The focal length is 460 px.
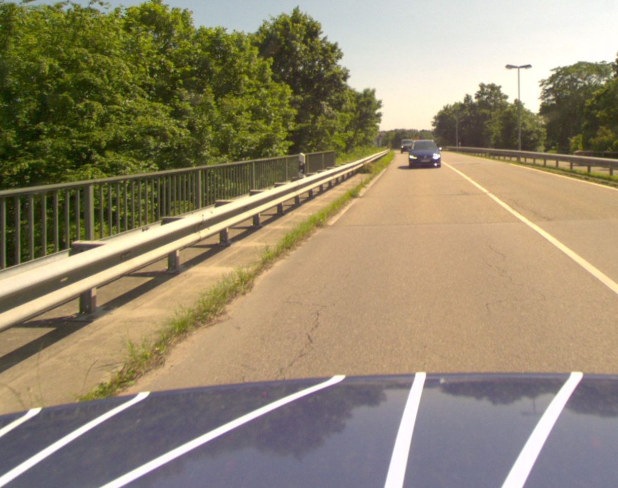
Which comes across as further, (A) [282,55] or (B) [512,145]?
(B) [512,145]

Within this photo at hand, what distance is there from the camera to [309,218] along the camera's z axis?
9.92 meters

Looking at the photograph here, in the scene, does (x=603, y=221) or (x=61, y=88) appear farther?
(x=61, y=88)

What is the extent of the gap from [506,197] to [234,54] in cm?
1000

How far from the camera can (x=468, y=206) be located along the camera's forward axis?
11.6m

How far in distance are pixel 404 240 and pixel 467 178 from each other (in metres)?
13.1

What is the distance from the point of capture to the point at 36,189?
12646 millimetres

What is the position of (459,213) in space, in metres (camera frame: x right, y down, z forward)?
(3.59, -0.64, 10.70)

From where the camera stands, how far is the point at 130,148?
13877mm

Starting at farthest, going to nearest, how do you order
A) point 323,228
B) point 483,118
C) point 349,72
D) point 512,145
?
point 483,118, point 512,145, point 349,72, point 323,228

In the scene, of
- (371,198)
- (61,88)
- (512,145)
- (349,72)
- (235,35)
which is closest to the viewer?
(61,88)

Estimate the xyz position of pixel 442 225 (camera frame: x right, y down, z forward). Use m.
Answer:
(2.63, -0.30, 8.87)

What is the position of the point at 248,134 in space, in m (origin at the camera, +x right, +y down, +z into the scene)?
(-1.87, -3.53, 15.39)

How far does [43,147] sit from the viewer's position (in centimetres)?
1105

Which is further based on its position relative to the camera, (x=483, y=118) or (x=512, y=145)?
(x=483, y=118)

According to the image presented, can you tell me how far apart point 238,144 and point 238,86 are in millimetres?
3589

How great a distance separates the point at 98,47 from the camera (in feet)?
43.2

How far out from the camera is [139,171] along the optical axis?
12463 mm

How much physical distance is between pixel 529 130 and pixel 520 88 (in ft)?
62.3

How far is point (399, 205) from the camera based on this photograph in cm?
1149

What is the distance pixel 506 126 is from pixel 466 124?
74.8 feet

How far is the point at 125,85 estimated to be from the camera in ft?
40.3

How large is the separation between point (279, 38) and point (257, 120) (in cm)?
931
